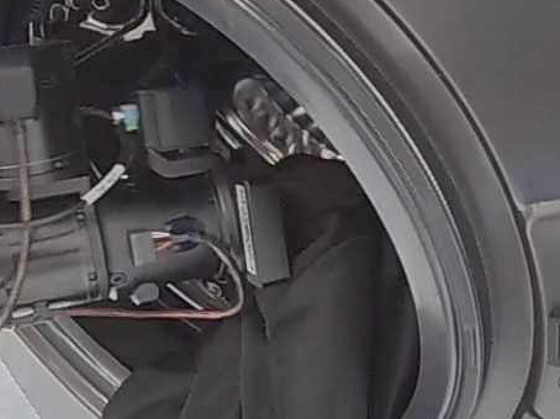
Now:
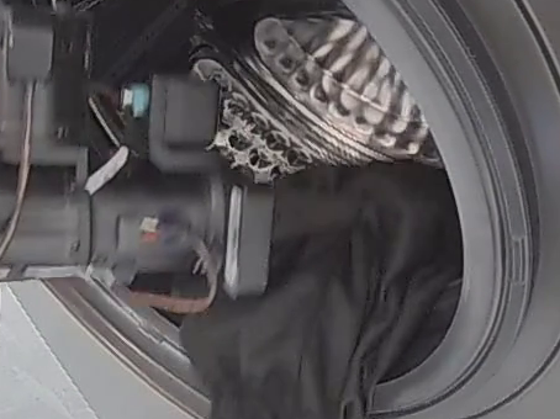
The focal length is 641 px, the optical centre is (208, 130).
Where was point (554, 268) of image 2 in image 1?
[506, 352]
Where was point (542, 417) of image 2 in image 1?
out of view
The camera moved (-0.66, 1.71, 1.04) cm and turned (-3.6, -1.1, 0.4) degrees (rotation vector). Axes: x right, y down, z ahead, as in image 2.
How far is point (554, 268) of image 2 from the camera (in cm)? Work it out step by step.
In image 1: (506, 352)
Lens distortion: too large to triangulate
Estimated depth ≈ 18.4 cm
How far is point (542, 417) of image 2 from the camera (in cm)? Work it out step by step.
In image 1: out of view, so can't triangulate
Estimated depth ≈ 22.0 cm
